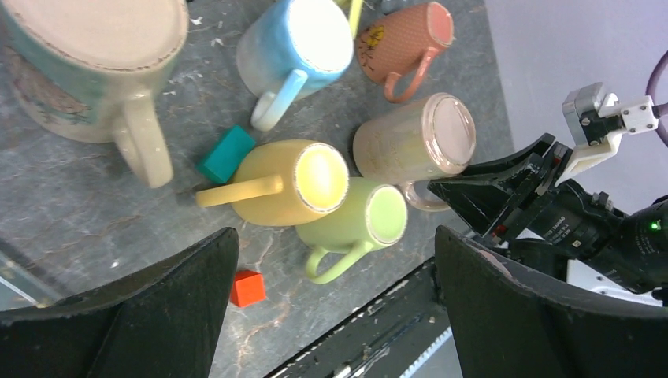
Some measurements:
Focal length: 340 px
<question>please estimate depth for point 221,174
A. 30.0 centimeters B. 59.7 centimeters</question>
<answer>A</answer>
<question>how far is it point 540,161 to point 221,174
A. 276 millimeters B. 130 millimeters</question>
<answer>A</answer>
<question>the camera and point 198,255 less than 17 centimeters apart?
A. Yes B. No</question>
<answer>A</answer>
